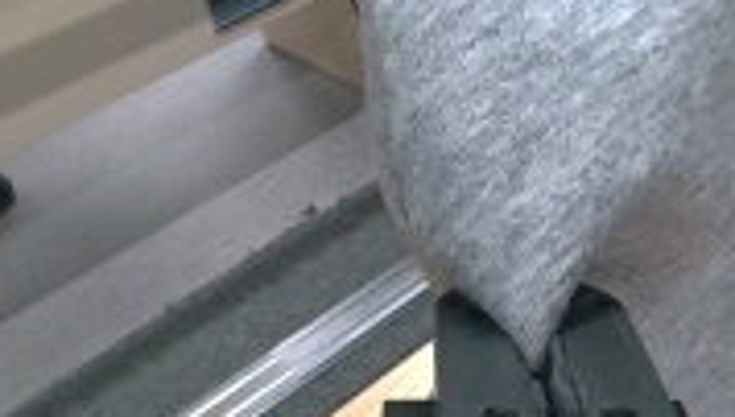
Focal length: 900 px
Query: What's the depth of the spot at [55, 158] in this frame?
Result: 1.86 m
Query: The spot at [72, 208] and the spot at [551, 97]: which one is nearer to the camera?
Result: the spot at [551, 97]
Query: Please compute the straight-line distance between the spot at [55, 158] and the spot at [72, 208].
Result: 0.20 m
Query: whats closer to the camera the spot at [183, 414] or the spot at [423, 22]
Result: the spot at [423, 22]
Query: Where along the depth axis is the spot at [249, 121], counting from the camera?
Result: 1.85 m
Query: Is the spot at [146, 204] less than 3.2 m from the camera?
Result: yes
